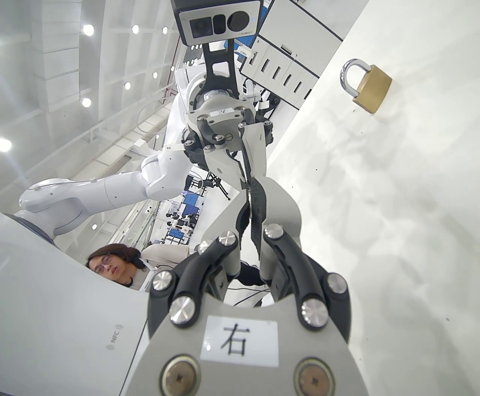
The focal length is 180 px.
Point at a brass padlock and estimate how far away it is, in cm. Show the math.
Location: (372, 90)
Edges: (342, 68), (384, 97)
Span in pixels = √((384 - 342)² + (97 - 68)²) = 51 px
True span ≈ 5.8 cm
Depth = focal length × true span / span in pixels = 180 × 5.8 / 51 = 20.5 cm
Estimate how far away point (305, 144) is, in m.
0.342
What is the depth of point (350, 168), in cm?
21.2
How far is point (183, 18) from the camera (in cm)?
11.9
